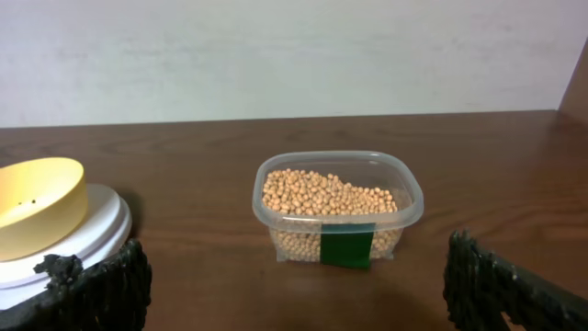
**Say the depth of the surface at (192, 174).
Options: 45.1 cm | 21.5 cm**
45.1 cm

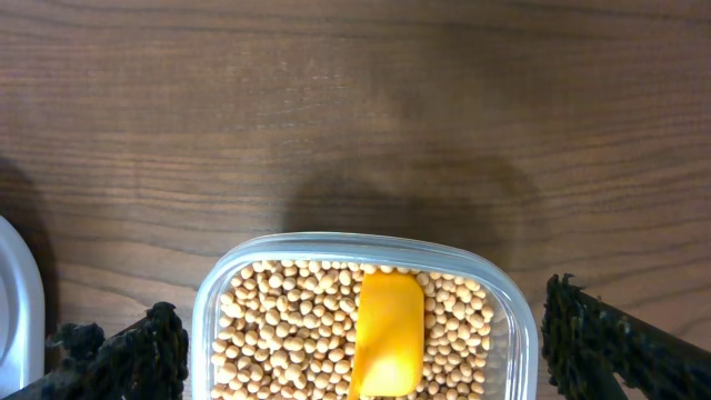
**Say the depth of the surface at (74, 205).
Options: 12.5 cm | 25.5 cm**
25.5 cm

